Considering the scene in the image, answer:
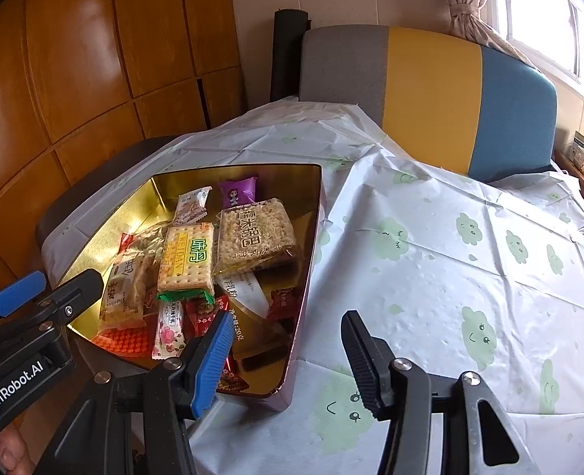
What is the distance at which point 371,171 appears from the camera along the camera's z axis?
385mm

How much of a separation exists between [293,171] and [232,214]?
0.101m

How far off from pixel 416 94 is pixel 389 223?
0.764 meters

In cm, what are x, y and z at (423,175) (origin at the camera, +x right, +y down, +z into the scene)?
(22.1, -10.5, 36.9)

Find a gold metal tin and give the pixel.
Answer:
(308, 258)

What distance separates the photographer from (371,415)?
0.457 ft

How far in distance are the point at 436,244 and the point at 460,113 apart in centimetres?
76.6

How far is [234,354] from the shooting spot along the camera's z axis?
0.552ft

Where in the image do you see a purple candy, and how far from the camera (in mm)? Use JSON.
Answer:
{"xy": [237, 192], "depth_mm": 314}

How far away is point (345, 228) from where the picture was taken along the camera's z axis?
11.75 inches

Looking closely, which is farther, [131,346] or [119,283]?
[119,283]

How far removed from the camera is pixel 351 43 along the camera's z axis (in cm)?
75.7

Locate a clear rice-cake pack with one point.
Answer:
[253,237]

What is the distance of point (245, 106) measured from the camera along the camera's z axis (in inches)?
54.56

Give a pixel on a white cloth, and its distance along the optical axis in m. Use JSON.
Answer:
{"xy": [433, 258], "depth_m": 0.250}

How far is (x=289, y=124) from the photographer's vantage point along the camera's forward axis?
0.567m

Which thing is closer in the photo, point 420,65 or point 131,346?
point 131,346

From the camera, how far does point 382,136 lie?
79.0cm

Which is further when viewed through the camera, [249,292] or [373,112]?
[373,112]

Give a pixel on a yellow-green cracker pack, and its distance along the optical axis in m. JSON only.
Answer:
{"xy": [187, 258], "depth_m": 0.214}

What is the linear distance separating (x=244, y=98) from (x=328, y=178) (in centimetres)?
129.6

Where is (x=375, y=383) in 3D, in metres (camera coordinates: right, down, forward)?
(0.027, 0.046, 0.065)
